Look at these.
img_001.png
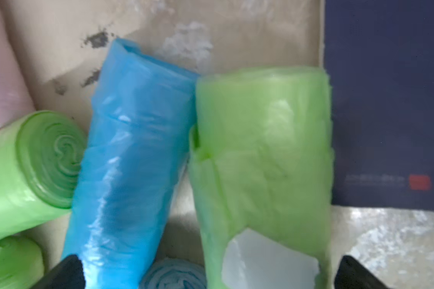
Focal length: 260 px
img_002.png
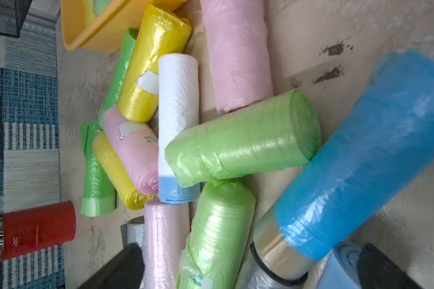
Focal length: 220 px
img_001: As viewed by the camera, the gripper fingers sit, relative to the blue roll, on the right.
